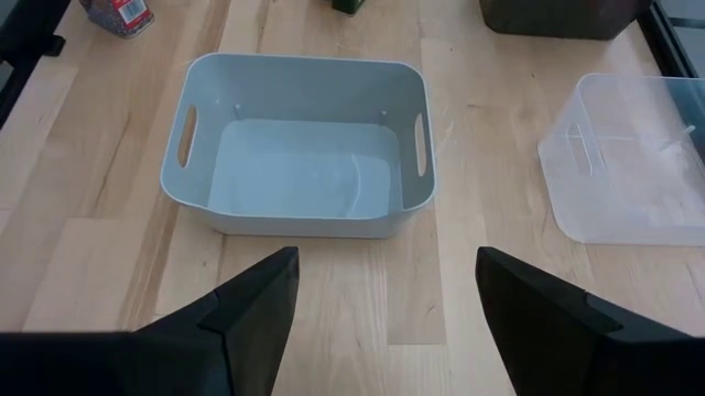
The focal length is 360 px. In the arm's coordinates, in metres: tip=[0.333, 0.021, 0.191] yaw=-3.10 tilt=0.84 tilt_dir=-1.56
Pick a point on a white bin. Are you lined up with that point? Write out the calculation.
White bin: at (622, 144)
Going straight down, the gripper lands at: (362, 337)
Gap right in the picture ≈ 0.285 m
Gap up in the picture ≈ 0.197 m
Picture right, in the arm's axes = (cos(yaw), sin(yaw)) = (cos(-3.10), sin(-3.10)) = (-0.999, -0.042)
Picture up, in the arm's axes = (-sin(yaw), cos(yaw)) = (0.042, -0.999)
Move = gap right × picture right + gap up × picture up = 0.285 × (-0.999, -0.042) + 0.197 × (0.042, -0.999) = (-0.276, -0.209) m
Goal = tip + move = (0.333, 0.021) + (-0.276, -0.209) = (0.057, -0.188) m
Distance to move = √((-0.276)² + (-0.209)²) = 0.346 m
Lined up (within 0.02 m)? 0.346 ≥ 0.02, so no
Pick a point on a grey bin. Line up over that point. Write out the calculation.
Grey bin: at (302, 169)
Going straight down, the gripper lands at: (362, 337)
Gap right in the picture ≈ -0.057 m
Gap up in the picture ≈ 0.151 m
Picture right, in the arm's axes = (cos(yaw), sin(yaw)) = (cos(-3.10), sin(-3.10)) = (-0.999, -0.042)
Picture up, in the arm's axes = (-sin(yaw), cos(yaw)) = (0.042, -0.999)
Move = gap right × picture right + gap up × picture up = -0.057 × (-0.999, -0.042) + 0.151 × (0.042, -0.999) = (0.063, -0.148) m
Goal = tip + move = (0.333, 0.021) + (0.063, -0.148) = (0.396, -0.127) m
Distance to move = √(0.063² + (-0.148)²) = 0.161 m
Lined up before the move (within 0.02 m)? 0.161 ≥ 0.02, so no
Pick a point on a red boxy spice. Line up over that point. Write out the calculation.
Red boxy spice: at (123, 17)
Going straight down, the gripper lands at: (362, 337)
Gap right in the picture ≈ -0.254 m
Gap up in the picture ≈ 0.315 m
Picture right, in the arm's axes = (cos(yaw), sin(yaw)) = (cos(-3.10), sin(-3.10)) = (-0.999, -0.042)
Picture up, in the arm's axes = (-sin(yaw), cos(yaw)) = (0.042, -0.999)
Move = gap right × picture right + gap up × picture up = -0.254 × (-0.999, -0.042) + 0.315 × (0.042, -0.999) = (0.267, -0.304) m
Goal = tip + move = (0.333, 0.021) + (0.267, -0.304) = (0.600, -0.283) m
Distance to move = √(0.267² + (-0.304)²) = 0.405 m
Lined up before the move (within 0.02 m)? 0.405 ≥ 0.02, so no
